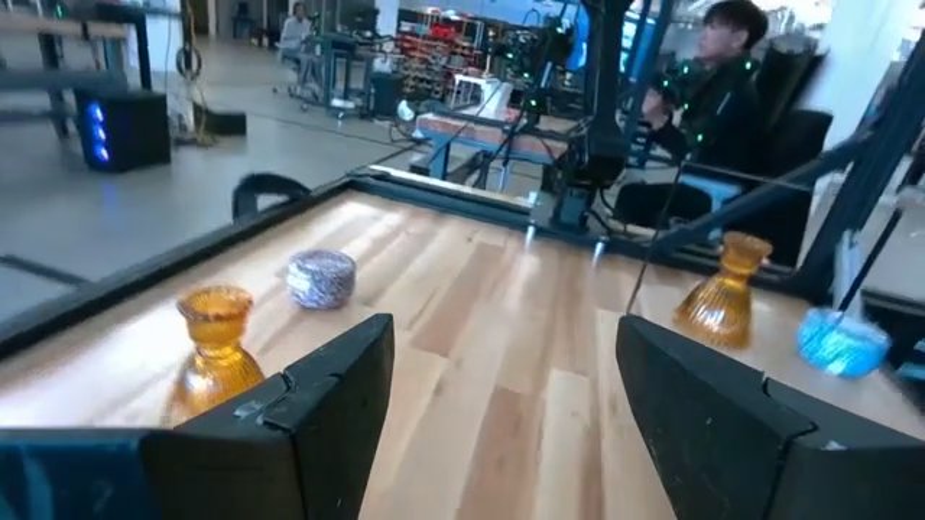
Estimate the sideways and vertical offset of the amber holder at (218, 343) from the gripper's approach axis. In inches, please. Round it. You'd move 6 inches to the left and 3 inches down.
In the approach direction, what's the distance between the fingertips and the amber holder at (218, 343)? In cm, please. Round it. 14 centimeters in the pointing direction.
